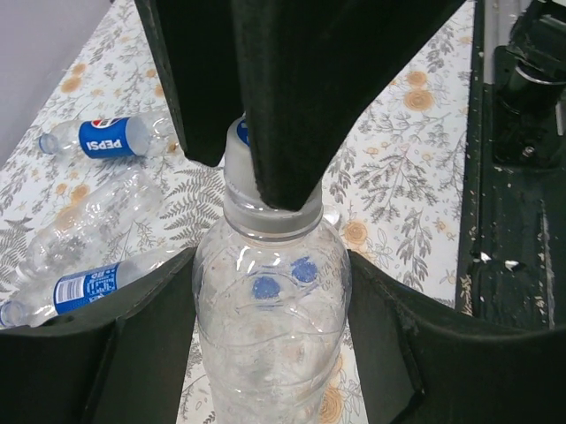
- Give the 3D distance separating the spot at (456, 285) and the spot at (123, 149).
- 46.1 centimetres
- What is the direct line distance between the spot at (372, 394) and the spot at (175, 117)?
- 9.5 centimetres
- Which one is farther, camera-wise: the spot at (123, 149) or the spot at (282, 283)?
- the spot at (123, 149)
- Which lies at the greater depth: the spot at (455, 129) or the spot at (175, 117)?
- the spot at (455, 129)
- Depth to the spot at (456, 285), please.
- 37.1 centimetres
